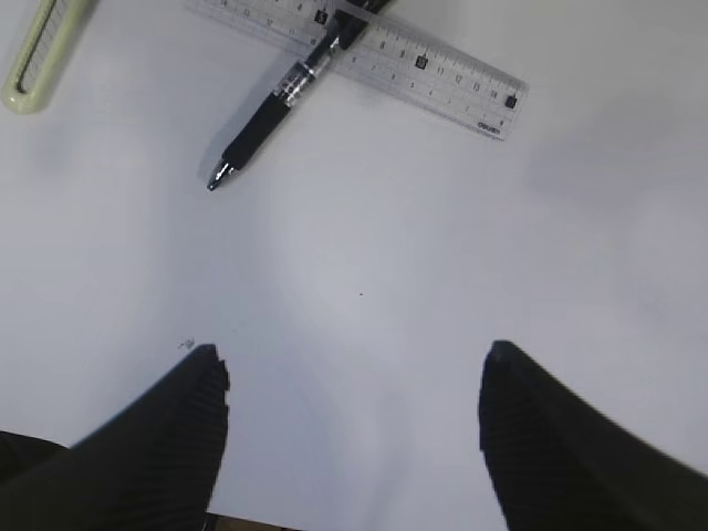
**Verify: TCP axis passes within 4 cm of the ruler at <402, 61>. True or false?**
false

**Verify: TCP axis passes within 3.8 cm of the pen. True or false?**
false

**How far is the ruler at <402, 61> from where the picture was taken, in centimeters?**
25.5

